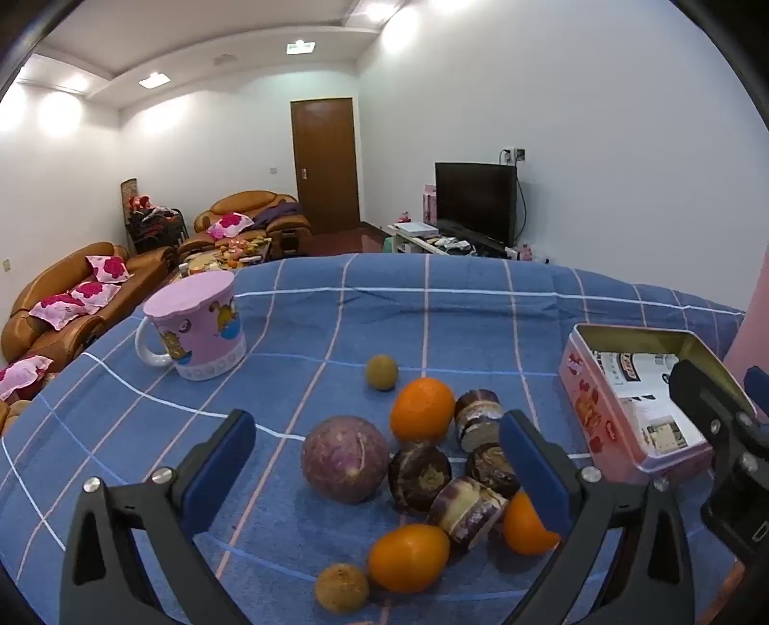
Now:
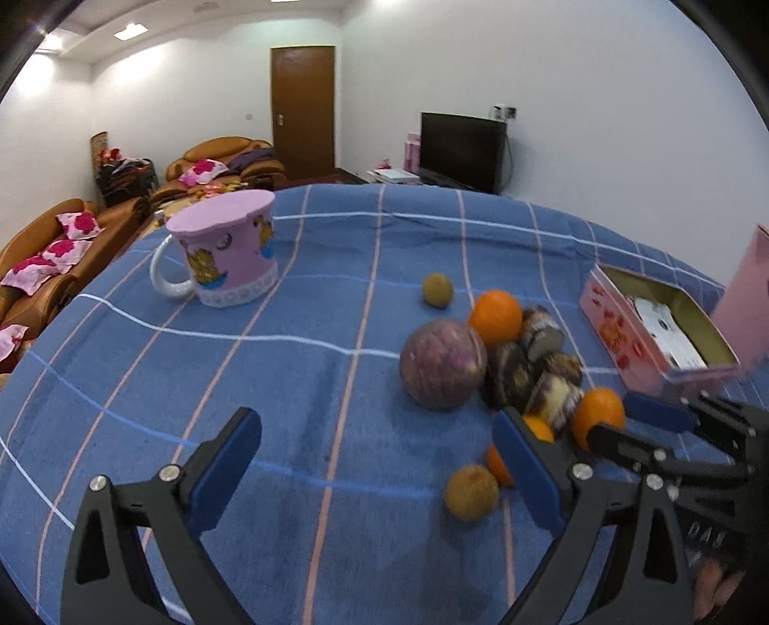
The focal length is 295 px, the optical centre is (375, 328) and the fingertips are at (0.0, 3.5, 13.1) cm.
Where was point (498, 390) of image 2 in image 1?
[397, 493]
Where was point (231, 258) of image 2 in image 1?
[193, 340]
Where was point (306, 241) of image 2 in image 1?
[277, 317]
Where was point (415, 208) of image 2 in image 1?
[378, 280]
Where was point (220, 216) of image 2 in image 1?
[180, 303]
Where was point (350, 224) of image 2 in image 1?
[317, 300]
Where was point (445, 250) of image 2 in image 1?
[406, 324]
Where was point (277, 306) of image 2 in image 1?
[233, 385]
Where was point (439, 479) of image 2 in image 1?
[324, 566]
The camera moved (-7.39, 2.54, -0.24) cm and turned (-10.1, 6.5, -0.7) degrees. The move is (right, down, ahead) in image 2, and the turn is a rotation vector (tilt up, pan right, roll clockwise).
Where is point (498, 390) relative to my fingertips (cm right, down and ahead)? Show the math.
Same point in image 1: (397, 493)
Lens distortion: large, but it has little effect on this depth
Without the rotation = (397, 493) rotated by (10.1, -6.5, 0.7) degrees = (361, 430)
Shift in x = 361 - 498 = -137 px
Pixels from centre = 361 - 375 = -14 px
Depth = (focal length × move right - pixels from centre × move ahead) / shift = (295 × (-7.39) - (-14) × (-0.24)) / (-137) = (-2180.05 - 3.36) / (-137) = -2183.41 / (-137) = 15.9 cm
Right of the camera ≈ 7.2 cm
Down from the camera ≈ 3.6 cm
Offset = (right, down, depth) - fingertips = (7.2, 3.6, 15.9) - (0.0, 3.5, 13.1) = (7.2, 0.1, 2.8) cm
Is that point where the fingertips would close? no
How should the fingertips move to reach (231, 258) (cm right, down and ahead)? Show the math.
Same point in image 1: (193, 340)
Lens distortion: too large to triangulate
Estimated depth ≈ 21.0 cm
Right of the camera ≈ -11.4 cm
Down from the camera ≈ -5.6 cm
Offset = (right, down, depth) - fingertips = (-11.4, -5.6, 21.0) - (0.0, 3.5, 13.1) = (-11.4, -9.1, 7.9) cm
Is that point where the fingertips would close? no
